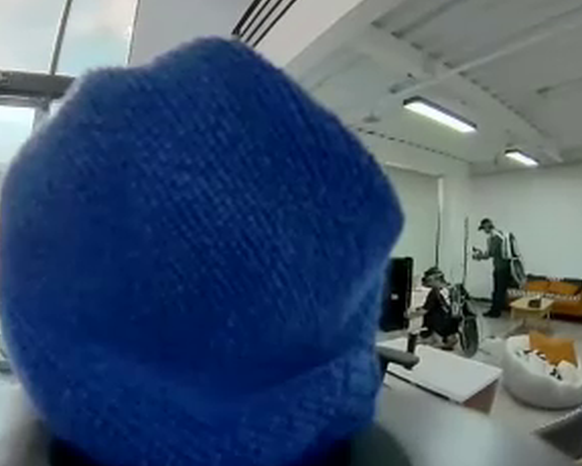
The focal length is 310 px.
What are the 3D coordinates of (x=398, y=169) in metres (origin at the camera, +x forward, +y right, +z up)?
(5.047, 1.781, 1.015)

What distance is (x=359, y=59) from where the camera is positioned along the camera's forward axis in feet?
8.312

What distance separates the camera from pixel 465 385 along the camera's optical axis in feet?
3.932

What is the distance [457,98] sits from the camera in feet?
10.315

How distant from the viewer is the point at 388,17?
191.8 centimetres

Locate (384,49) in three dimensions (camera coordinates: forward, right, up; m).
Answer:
(2.085, 0.743, 1.321)

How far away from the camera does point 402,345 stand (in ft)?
5.506

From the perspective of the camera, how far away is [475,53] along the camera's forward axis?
2.277 m

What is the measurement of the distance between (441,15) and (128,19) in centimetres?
349.3

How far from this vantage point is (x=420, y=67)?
2324 mm

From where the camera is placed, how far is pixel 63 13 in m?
2.530

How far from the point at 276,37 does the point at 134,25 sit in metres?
1.972

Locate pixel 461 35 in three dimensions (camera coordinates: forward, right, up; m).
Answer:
(2.062, 1.387, 1.455)

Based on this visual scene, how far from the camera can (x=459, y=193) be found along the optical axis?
5626mm
